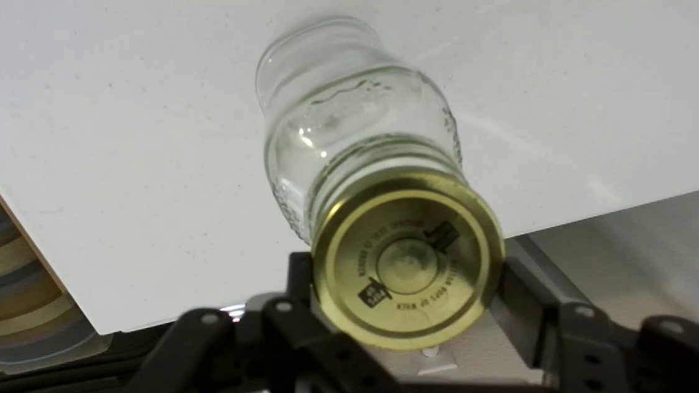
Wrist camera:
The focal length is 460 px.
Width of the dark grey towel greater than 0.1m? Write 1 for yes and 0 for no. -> I can't see the dark grey towel here.
